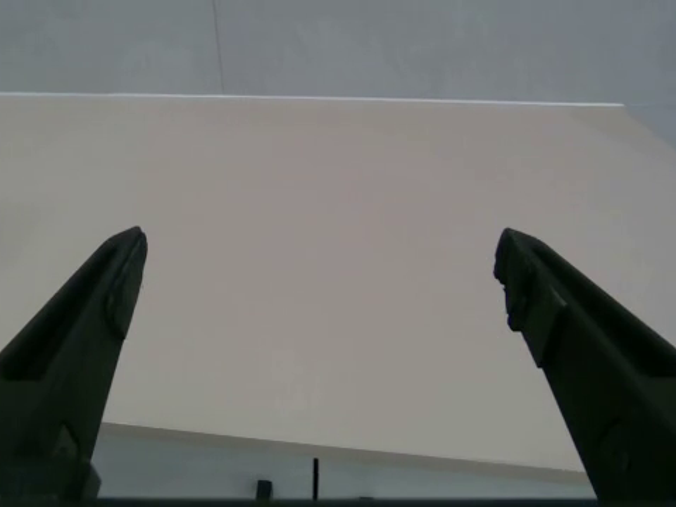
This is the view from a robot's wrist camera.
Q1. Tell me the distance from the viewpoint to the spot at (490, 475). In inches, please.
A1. Approximately 11.2 in.

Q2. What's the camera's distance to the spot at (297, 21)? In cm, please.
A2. Approximately 67.3 cm.

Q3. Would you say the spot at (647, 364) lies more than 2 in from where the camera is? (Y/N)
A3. Y.

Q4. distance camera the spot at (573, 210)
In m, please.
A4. Approximately 0.501 m.

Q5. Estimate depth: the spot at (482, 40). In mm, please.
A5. Approximately 689 mm.

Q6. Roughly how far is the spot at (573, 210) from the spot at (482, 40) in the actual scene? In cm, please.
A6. Approximately 32.7 cm.

